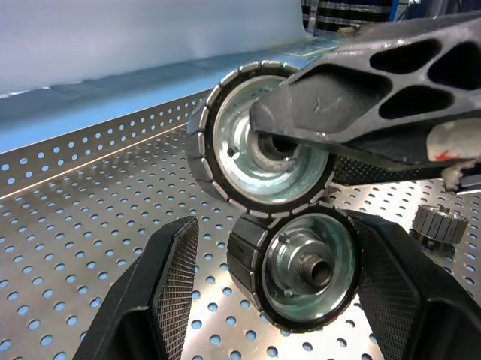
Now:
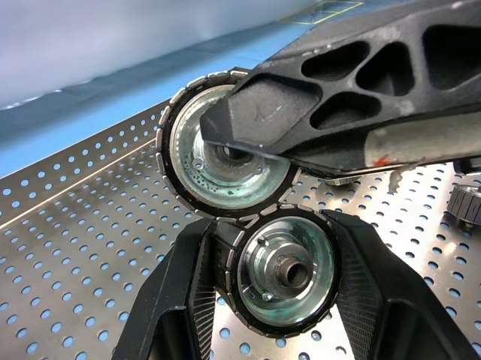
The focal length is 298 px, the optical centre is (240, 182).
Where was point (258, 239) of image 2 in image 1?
moved
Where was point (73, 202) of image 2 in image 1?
[52, 191]
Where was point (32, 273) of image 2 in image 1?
[1, 256]
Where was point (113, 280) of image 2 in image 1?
[86, 268]
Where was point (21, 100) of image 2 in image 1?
[7, 92]
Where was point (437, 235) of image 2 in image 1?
hidden
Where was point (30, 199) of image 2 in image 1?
[7, 184]
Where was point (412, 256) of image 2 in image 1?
hidden
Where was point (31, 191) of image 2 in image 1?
[9, 176]
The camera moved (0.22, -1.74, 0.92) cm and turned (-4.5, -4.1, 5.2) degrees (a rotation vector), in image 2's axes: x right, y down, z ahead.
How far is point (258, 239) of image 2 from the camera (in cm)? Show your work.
Match in image 1: it moved, so can't triangulate
Depth by eye ≈ 8.2 cm
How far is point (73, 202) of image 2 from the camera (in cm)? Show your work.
Match in image 1: (52, 191)
Lens distortion: small
With the camera's turn undone = (52, 191) rotated by (4.5, 4.1, -5.2) degrees = (81, 183)
Shift in y = 183 - 202 = -19 px
Pixels from centre = 183 - 182 = 1 px
Depth = (focal length · move down - pixels from centre · move ahead) / shift = (298 · (-1.74) - 1 · 0.92) / (-19) = (-518.52 - 0.92) / (-19) = -519.44 / (-19) = 27.3 cm
